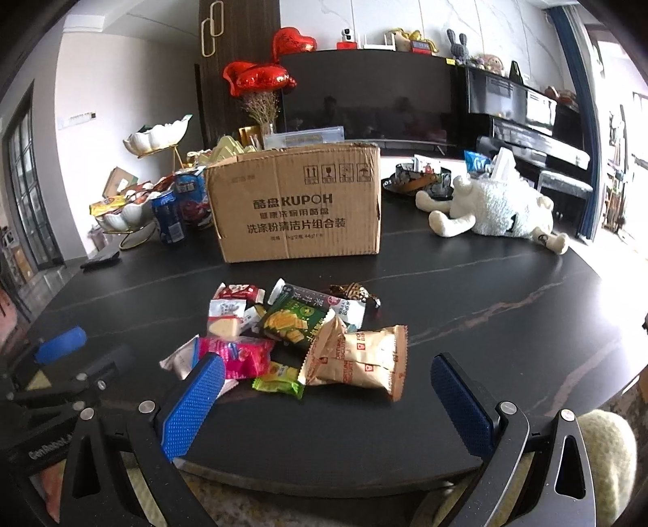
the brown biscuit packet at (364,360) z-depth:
7 inches.
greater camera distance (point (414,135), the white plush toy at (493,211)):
Point (414,135).
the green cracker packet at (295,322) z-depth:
9 inches.
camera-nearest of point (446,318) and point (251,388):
Point (251,388).
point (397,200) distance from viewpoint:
22 inches.
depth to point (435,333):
9 inches.
